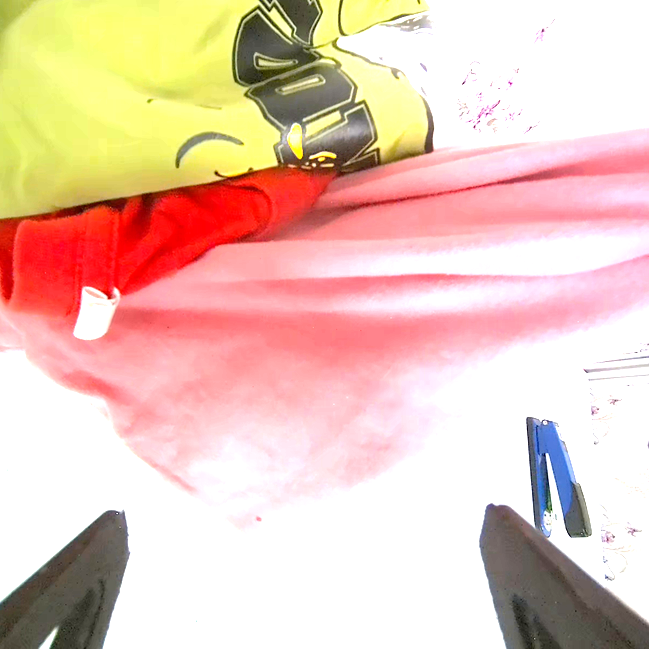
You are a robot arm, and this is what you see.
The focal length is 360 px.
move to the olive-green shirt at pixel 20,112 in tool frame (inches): left 4.5; up 3.6; forward 4.1
